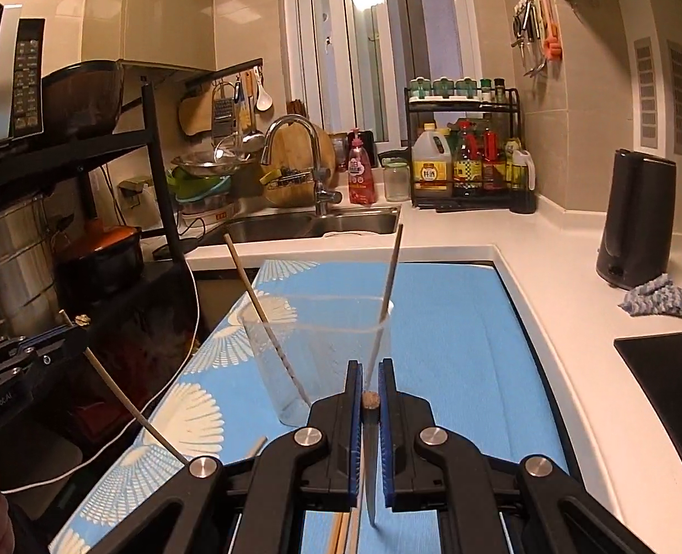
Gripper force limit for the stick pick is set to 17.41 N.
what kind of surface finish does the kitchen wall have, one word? tiled
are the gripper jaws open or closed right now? closed or nearly closed
From where this photo was taken, how far away is the cloth @ (656, 301)? Use a full sentence. The distance from the camera to the cloth @ (656, 301) comes out to 364 mm.
Find which of the cup @ (314, 353) and the spot at pixel (514, 317) lies farther from the camera. Use a full sentence. In this photo, of the cup @ (314, 353) and the spot at pixel (514, 317), the more distant one is the spot at pixel (514, 317).
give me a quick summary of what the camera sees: A gripper works over a blue-covered surface with a clear plastic cup holding sticks, in a kitchen with a sink, faucet, bottles and a white countertop.
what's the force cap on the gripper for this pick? 17.41 N
